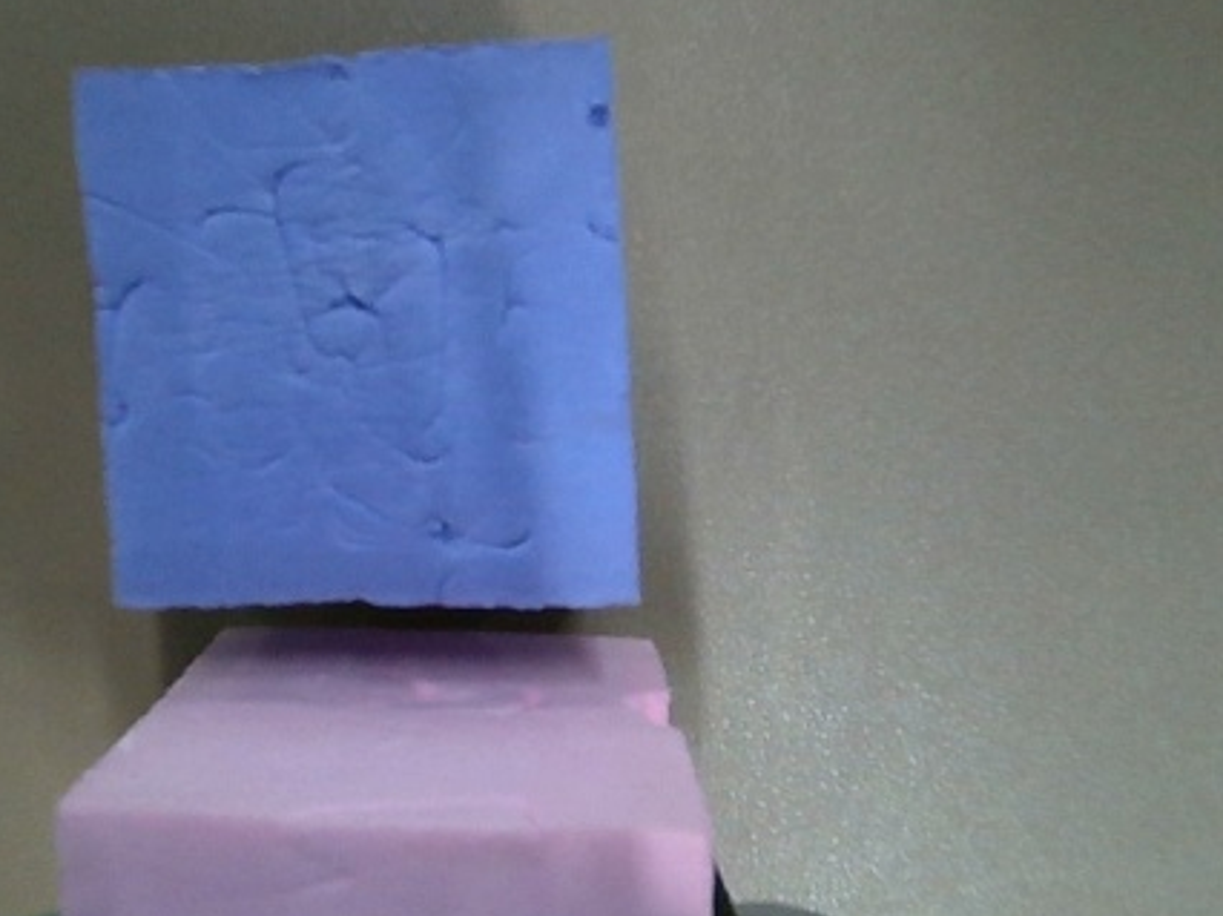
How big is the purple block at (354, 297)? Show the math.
Real size ~ 5.9 cm
Edge pixels: (340, 59), (374, 601)
Size in the image = sqrt((374 - 340)**2 + (601 - 59)**2) = 543 px
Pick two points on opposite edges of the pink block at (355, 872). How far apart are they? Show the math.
Real size ~ 6.1 cm
Edge pixels: (61, 872), (710, 872)
Size in the image = 710 - 61 = 649 px
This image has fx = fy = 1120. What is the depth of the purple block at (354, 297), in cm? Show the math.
Depth = focal length * real size / size in the image = 1120 * 5.9 / 543 = 12.2 cm
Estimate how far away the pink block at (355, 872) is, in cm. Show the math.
Depth = focal length * real size / size in the image = 1120 * 6.1 / 649 = 10.5 cm
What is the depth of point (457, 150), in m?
0.12
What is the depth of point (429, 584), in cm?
12.3
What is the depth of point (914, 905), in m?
0.18
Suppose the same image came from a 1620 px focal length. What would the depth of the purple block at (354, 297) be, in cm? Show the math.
Depth = focal length * real size / size in the image = 1620 * 5.9 / 543 = 17.6 cm
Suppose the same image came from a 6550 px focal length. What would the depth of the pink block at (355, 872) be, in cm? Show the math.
Depth = focal length * real size / size in the image = 6550 * 6.1 / 649 = 61.6 cm
